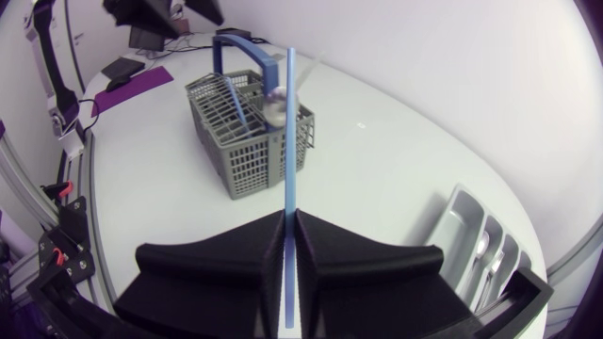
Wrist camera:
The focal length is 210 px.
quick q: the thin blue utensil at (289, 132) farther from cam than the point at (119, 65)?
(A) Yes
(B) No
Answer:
B
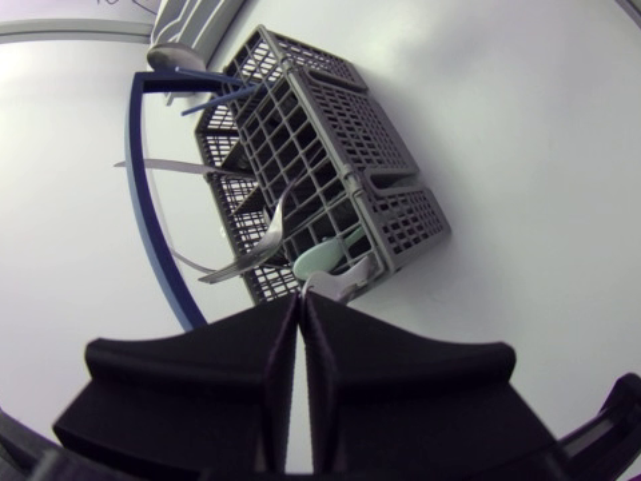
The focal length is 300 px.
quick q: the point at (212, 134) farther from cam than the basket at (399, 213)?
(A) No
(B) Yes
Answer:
B
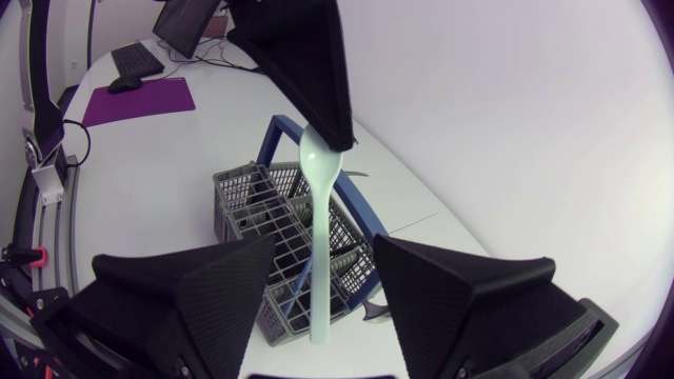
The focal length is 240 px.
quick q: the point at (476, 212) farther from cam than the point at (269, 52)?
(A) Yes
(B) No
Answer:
A
